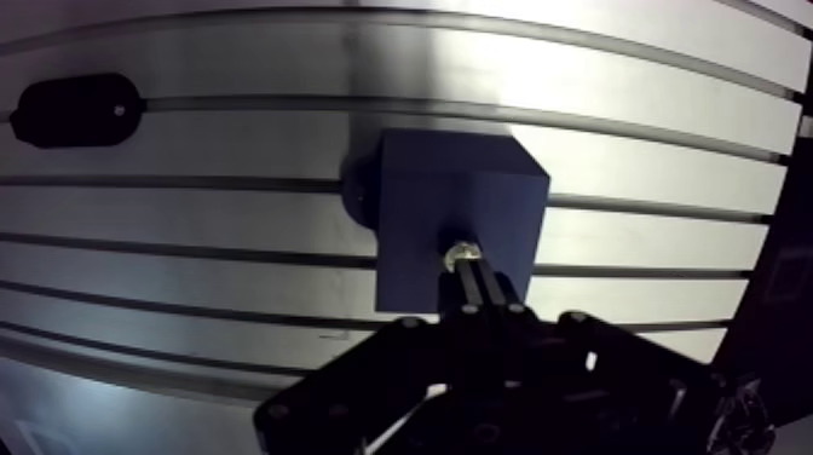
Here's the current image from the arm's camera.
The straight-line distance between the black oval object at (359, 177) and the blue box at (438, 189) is 3 inches.
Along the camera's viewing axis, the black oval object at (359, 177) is 10 inches out.
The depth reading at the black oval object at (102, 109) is 9 inches.
